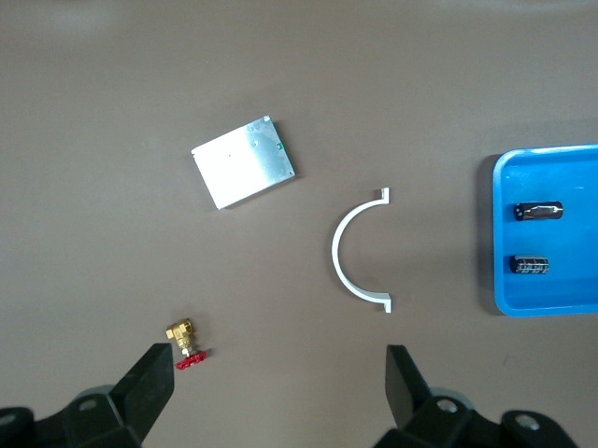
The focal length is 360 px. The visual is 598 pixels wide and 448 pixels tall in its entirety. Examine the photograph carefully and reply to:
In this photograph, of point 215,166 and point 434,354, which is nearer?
point 215,166

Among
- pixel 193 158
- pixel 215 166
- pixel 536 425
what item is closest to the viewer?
pixel 536 425

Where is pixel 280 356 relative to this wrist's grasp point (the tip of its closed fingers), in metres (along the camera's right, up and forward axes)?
(-0.026, -0.156, 0.450)

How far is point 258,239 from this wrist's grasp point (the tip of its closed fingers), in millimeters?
438

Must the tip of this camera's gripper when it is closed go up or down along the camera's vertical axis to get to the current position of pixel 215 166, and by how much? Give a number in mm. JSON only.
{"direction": "up", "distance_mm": 155}

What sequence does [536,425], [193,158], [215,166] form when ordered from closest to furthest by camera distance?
1. [536,425]
2. [215,166]
3. [193,158]

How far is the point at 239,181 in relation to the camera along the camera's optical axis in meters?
0.550

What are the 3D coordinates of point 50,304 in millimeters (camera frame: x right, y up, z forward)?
(-428, -131, 611)

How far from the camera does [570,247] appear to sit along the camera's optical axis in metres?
0.586

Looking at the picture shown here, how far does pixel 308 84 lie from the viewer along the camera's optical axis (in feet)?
1.874

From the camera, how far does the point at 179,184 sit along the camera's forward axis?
58.9 centimetres

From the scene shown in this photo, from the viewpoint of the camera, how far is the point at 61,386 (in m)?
0.625

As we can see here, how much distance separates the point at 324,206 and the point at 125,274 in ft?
1.154

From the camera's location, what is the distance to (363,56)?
1.856 feet

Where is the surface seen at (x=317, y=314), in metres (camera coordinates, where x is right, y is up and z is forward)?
(0.025, -0.144, 0.606)

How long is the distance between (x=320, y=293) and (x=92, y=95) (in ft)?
1.610

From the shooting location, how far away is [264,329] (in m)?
0.610

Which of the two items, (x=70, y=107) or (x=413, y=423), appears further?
(x=70, y=107)

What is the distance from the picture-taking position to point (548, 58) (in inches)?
22.09

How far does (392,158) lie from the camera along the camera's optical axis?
0.580m

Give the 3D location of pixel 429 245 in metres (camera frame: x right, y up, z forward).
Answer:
(0.208, -0.028, 0.592)

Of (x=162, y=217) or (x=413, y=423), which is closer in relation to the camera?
(x=413, y=423)

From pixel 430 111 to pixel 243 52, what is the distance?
31.0 centimetres

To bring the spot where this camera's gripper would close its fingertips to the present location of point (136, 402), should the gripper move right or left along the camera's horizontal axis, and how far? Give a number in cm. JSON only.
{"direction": "left", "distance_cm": 4.4}

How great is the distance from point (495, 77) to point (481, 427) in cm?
60.5

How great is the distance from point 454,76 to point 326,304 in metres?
0.420

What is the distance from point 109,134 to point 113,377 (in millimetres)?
413
